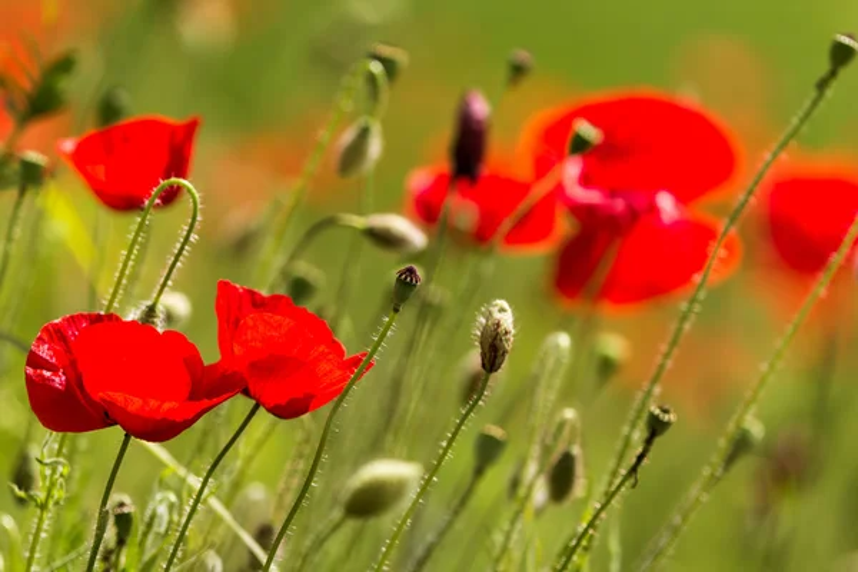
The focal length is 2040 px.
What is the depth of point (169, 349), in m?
0.48
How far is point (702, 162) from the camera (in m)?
0.67
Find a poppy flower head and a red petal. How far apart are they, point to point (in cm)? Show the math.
Poppy flower head: pixel (120, 379), depth ≈ 47.9 cm
Red petal: pixel (639, 145), depth ≈ 67.9 cm
Offset across the image ≈ 15.8 cm
Depth offset = 67.9 − 47.9 = 20.0 cm
Straight-line distance = √(offset across the image² + depth offset²) = √(15.8² + 20.0²) = 25.5 cm
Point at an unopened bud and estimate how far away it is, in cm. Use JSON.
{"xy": [471, 136], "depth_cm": 65.9}
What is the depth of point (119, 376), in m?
0.48
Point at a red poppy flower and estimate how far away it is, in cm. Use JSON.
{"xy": [637, 195], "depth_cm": 67.2}
